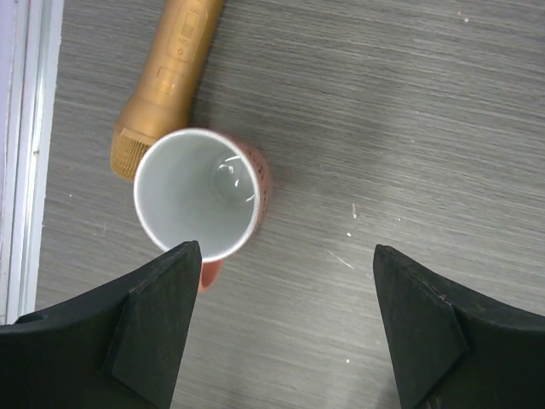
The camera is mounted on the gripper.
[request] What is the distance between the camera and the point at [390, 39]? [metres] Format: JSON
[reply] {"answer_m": 0.240}
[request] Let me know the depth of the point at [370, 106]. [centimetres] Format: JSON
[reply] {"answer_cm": 24.9}
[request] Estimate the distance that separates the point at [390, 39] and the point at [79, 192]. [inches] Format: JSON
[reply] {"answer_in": 10.3}
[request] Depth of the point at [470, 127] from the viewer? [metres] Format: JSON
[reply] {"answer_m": 0.240}
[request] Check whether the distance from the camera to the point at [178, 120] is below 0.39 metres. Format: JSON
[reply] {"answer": true}
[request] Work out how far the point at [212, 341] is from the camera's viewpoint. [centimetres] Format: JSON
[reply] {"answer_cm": 30.3}
